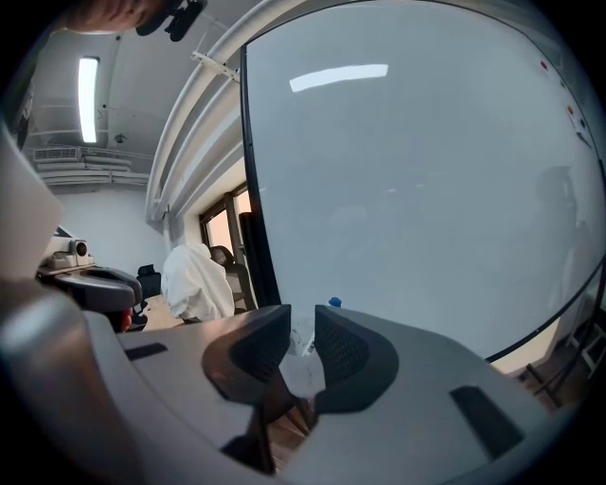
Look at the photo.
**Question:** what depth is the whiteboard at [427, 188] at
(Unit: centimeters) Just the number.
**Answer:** 12.6

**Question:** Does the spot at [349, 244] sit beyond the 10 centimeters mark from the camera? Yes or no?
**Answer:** yes

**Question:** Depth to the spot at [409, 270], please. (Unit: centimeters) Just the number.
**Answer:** 13.9

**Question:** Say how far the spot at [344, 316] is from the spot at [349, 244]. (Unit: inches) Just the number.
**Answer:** 3.8

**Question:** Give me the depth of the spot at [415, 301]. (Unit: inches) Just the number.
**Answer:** 5.4

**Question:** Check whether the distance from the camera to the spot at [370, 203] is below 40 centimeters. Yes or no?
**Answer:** yes

